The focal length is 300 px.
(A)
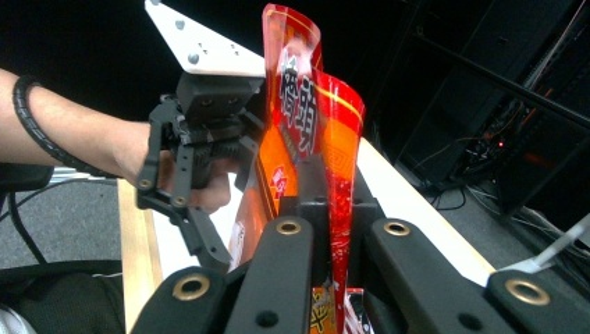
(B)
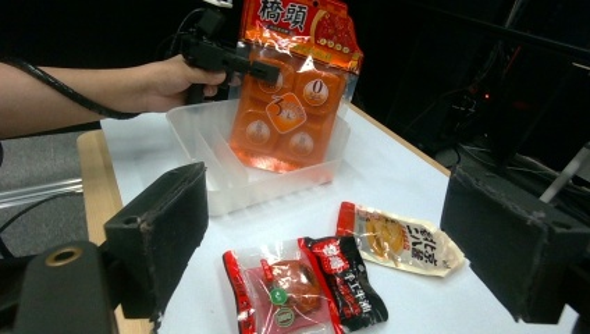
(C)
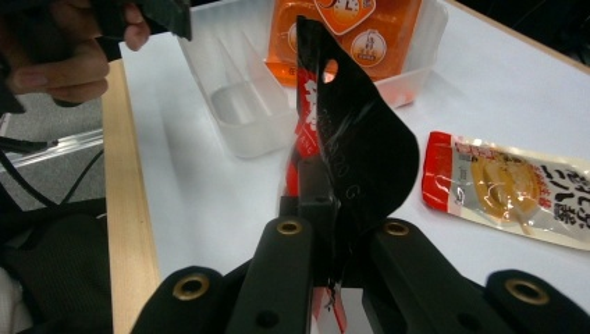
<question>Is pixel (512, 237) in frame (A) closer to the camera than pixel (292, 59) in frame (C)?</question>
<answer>no</answer>
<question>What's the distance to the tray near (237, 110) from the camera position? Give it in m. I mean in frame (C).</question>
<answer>0.33 m</answer>
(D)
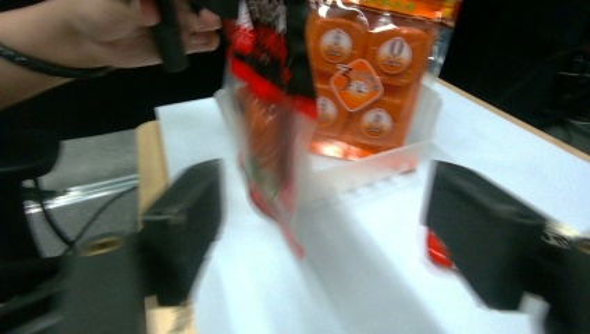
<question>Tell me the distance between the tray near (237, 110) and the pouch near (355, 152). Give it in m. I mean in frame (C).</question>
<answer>0.28 m</answer>
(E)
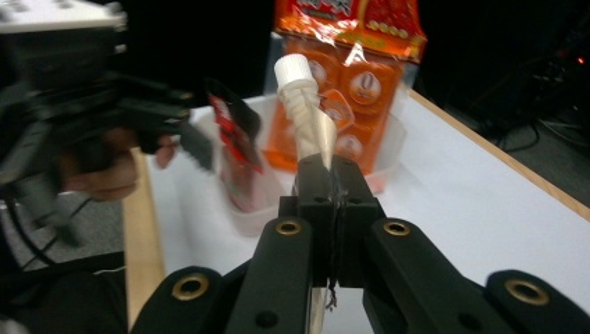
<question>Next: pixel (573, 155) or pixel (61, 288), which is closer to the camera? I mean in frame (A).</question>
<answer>pixel (61, 288)</answer>
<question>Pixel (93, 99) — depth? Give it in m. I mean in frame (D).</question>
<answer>1.30 m</answer>
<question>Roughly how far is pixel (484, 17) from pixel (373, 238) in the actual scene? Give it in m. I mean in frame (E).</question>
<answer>1.58 m</answer>
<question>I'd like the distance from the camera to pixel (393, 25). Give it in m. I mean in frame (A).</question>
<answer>1.46 m</answer>
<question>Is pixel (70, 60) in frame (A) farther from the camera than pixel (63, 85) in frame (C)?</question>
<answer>yes</answer>
